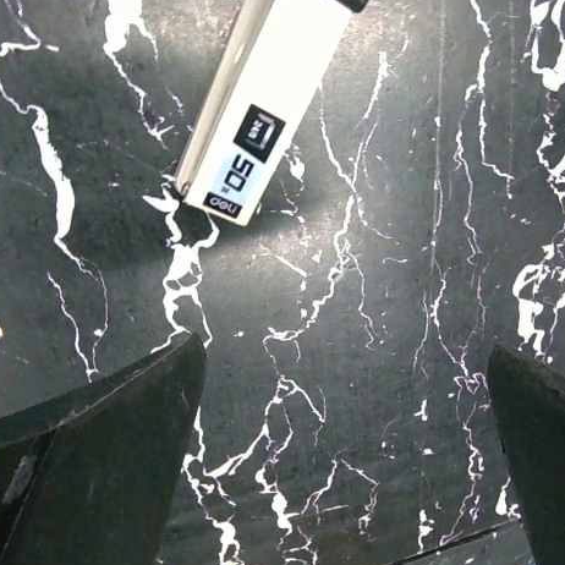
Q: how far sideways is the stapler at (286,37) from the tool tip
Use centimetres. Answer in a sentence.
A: Seen from the wrist camera, the stapler at (286,37) is offset from the fingertips by 2 centimeters to the left.
